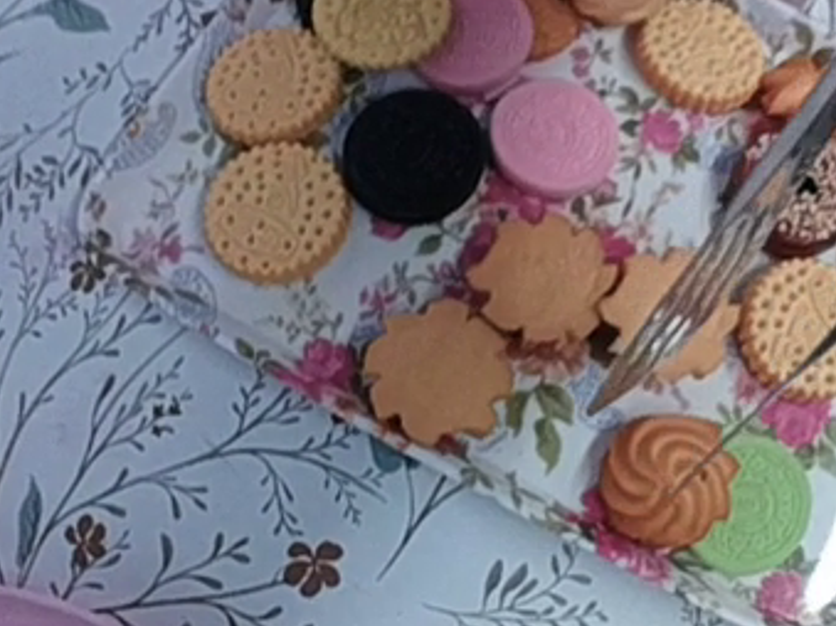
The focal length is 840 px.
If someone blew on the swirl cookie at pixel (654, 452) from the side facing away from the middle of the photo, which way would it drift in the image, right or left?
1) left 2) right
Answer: 1
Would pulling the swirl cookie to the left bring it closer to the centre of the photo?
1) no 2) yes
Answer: 2
